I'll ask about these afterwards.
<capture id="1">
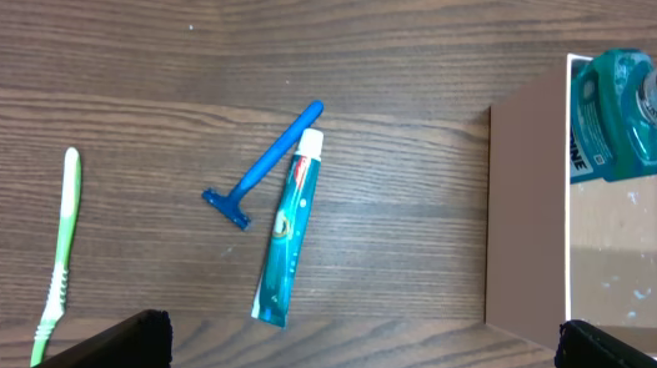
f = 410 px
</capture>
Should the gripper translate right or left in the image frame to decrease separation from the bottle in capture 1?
right
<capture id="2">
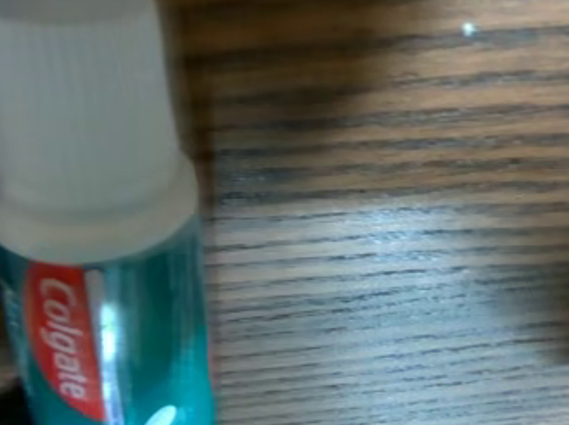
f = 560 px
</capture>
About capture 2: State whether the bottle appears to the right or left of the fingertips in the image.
left
